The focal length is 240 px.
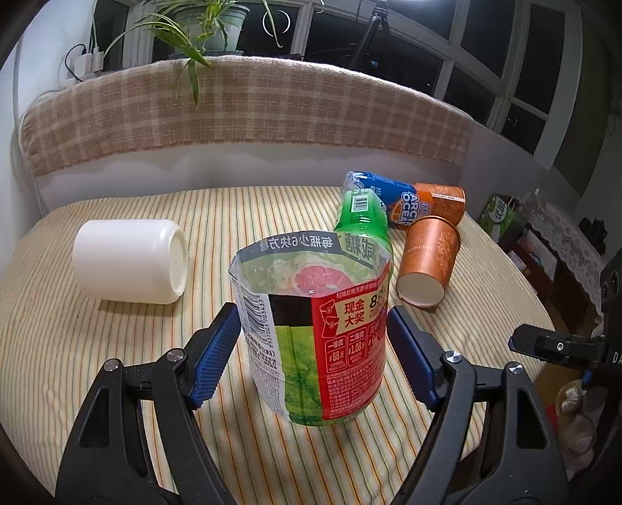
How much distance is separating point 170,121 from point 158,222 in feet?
0.671

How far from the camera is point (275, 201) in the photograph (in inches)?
12.90

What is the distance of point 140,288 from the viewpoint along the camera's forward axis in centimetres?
14.6

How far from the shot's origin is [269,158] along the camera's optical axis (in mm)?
365

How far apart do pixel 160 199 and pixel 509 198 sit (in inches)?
41.43

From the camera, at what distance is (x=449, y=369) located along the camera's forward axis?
0.065 metres

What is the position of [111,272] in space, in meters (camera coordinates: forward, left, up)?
(0.134, 0.151, -0.020)

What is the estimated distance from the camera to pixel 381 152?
417 millimetres

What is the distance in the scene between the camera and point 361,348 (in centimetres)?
9.2

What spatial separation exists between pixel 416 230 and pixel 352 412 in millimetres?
206

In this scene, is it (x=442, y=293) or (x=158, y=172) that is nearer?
(x=442, y=293)

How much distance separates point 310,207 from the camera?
0.333 metres

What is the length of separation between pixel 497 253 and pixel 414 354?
40.5 cm

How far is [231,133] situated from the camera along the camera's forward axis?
0.315 meters

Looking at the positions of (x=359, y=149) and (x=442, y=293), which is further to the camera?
(x=359, y=149)

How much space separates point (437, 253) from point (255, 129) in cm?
29.5

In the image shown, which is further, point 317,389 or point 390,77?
point 390,77

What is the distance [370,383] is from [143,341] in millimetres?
175

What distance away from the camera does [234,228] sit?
27.3cm

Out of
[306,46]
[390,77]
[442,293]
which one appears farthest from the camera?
[390,77]

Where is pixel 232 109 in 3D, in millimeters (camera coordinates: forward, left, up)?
(290, 112, 194)

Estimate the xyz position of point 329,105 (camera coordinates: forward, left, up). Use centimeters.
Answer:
(32.4, -2.9, 21.8)

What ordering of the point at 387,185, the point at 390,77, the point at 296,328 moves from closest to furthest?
the point at 296,328
the point at 387,185
the point at 390,77
